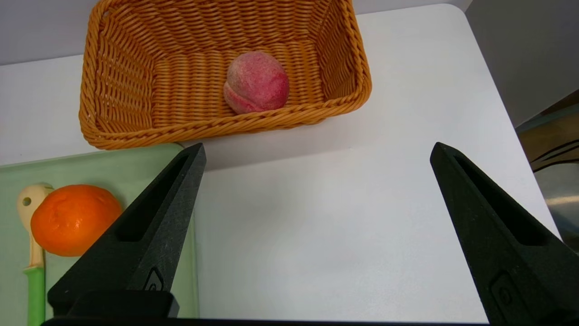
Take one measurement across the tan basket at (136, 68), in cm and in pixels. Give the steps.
Actual size ≈ 30.0 cm
Opposite edges: (82, 75), (371, 75)
Size in the image = 371 − 82 = 289 px
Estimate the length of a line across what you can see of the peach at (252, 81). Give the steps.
Actual size ≈ 7.2 cm
Opposite edges: (223, 85), (287, 77)
Size in the image = √((287 − 223)² + (85 − 77)²) = 64 px
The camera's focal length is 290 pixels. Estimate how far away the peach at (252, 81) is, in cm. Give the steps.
Distance = focal length × actual size ÷ size in the image = 290 × 7.2 ÷ 64 = 32.6 cm
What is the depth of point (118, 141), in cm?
28.3
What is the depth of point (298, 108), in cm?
28.6
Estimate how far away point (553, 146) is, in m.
1.125
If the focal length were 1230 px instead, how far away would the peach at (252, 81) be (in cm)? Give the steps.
Distance = focal length × actual size ÷ size in the image = 1230 × 7.2 ÷ 64 = 138.4 cm
